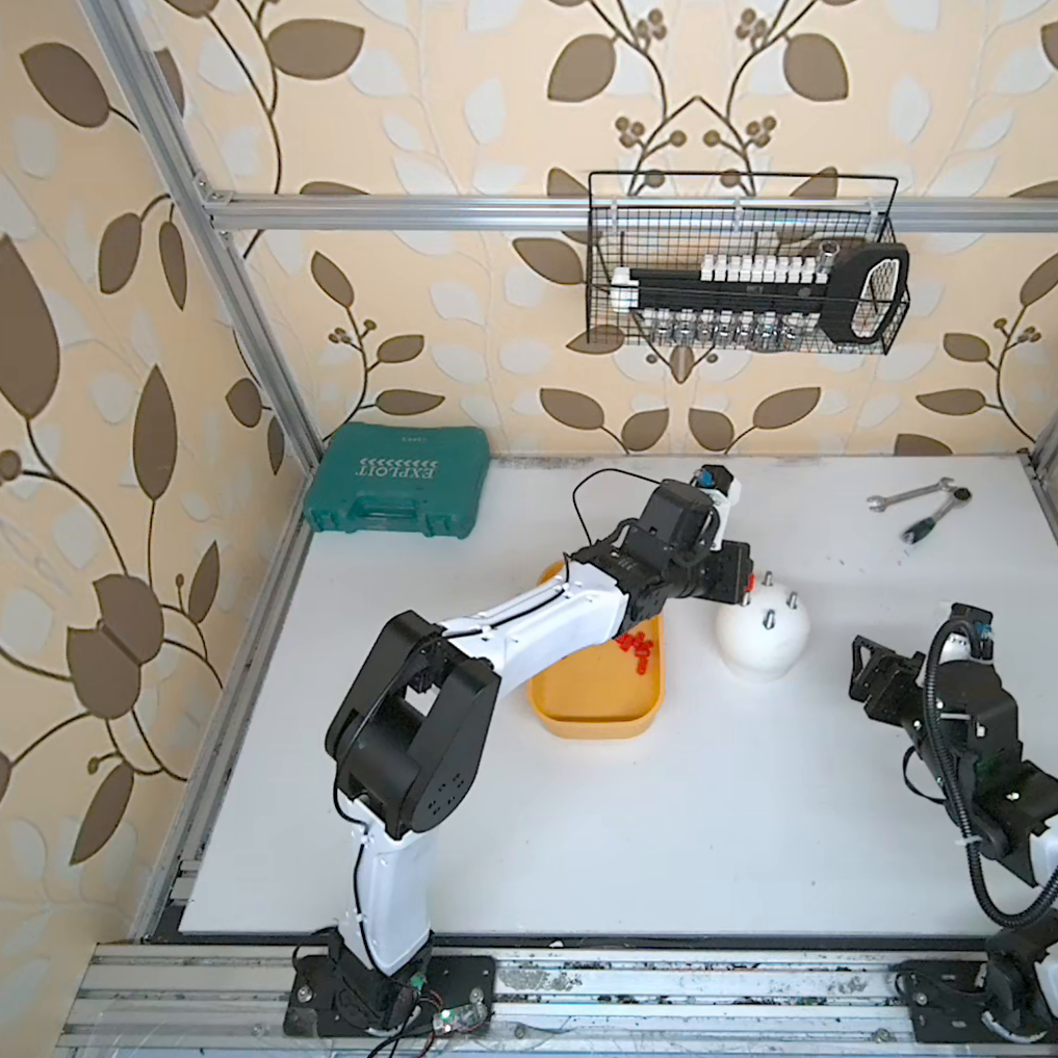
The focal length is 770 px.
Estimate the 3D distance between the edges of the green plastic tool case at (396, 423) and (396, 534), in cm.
19.8
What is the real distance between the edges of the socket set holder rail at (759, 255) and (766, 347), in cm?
10.8
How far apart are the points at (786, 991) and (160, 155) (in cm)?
112.4
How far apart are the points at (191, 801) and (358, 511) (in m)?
0.428
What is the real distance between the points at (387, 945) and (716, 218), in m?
0.834
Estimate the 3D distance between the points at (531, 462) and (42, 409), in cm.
65.2
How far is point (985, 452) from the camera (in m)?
1.260
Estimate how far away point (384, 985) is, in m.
0.629
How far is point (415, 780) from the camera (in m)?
0.504
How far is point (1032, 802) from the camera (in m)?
0.620
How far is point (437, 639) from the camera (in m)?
0.535
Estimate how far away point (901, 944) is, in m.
0.804
